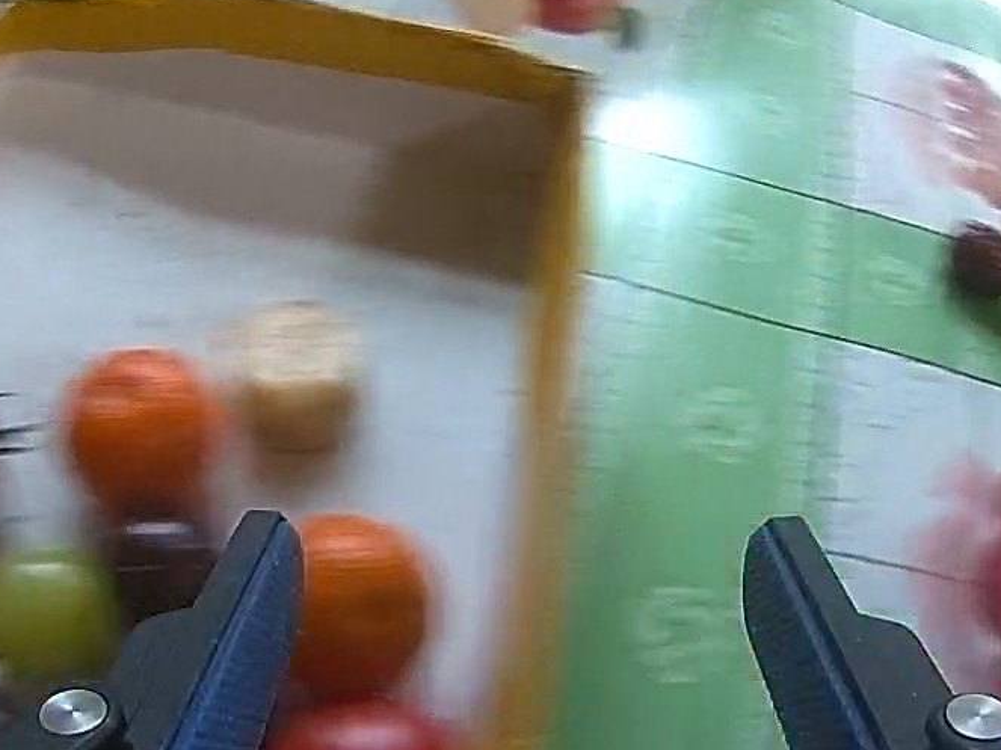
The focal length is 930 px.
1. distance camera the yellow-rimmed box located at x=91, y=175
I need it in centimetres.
Estimated at 24.3 cm.
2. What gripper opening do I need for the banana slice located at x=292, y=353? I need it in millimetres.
About 29 mm across.
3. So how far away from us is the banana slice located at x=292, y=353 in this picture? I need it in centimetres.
I'd say 20.2 cm.
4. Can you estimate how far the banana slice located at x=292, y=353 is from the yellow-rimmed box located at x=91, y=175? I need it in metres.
My estimate is 0.095 m.
